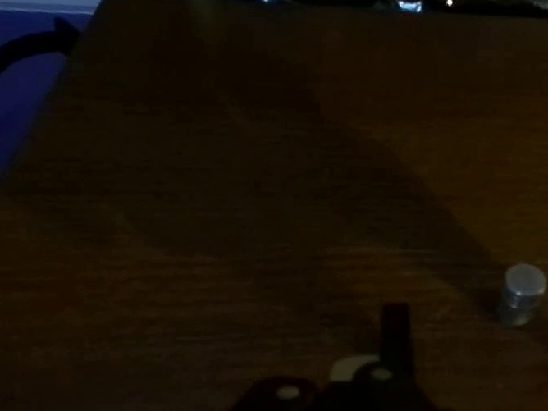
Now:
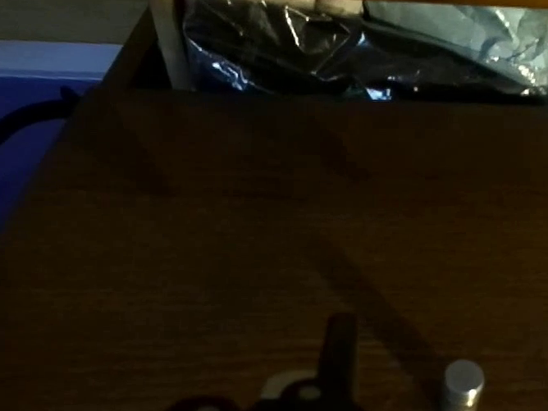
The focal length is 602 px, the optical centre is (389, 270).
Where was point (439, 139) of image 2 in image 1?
[477, 52]
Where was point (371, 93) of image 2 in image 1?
[402, 5]
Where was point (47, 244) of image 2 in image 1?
[77, 151]
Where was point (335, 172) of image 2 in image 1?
[371, 84]
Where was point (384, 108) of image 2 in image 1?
[418, 20]
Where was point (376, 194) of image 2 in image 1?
[416, 106]
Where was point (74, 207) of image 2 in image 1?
[102, 115]
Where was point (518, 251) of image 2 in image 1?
out of view
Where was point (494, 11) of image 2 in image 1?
out of view
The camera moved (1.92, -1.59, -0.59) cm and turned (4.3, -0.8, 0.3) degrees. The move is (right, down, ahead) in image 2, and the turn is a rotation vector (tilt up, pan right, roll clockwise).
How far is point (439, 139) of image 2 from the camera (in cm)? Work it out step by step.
Match in image 1: (477, 52)
Lens distortion: small
With the camera's turn undone = (477, 52) rotated by (-4.3, 0.8, -0.3) degrees = (482, 101)
Parallax in x = 482 − 439 = 43 px
Pixels from centre = 482 − 389 = 93 px
Depth = (focal length × move right − pixels from centre × move ahead) ÷ parallax = (602 × 1.92 − 93 × (-0.59)) ÷ 43 = (1155.84 − (-54.87)) ÷ 43 = 1210.71 ÷ 43 = 28.2 cm
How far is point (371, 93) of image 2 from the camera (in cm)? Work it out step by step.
Match in image 1: (402, 5)
Lens distortion: small
With the camera's turn undone = (402, 5) rotated by (-4.3, 0.8, -0.3) degrees = (409, 57)
Parallax in x = 409 − 371 = 38 px
Pixels from centre = 409 − 389 = 20 px
Depth = (focal length × move right − pixels from centre × move ahead) ÷ parallax = (602 × 1.92 − 20 × (-0.59)) ÷ 38 = (1155.84 − (-11.8)) ÷ 38 = 1167.64 ÷ 38 = 30.7 cm
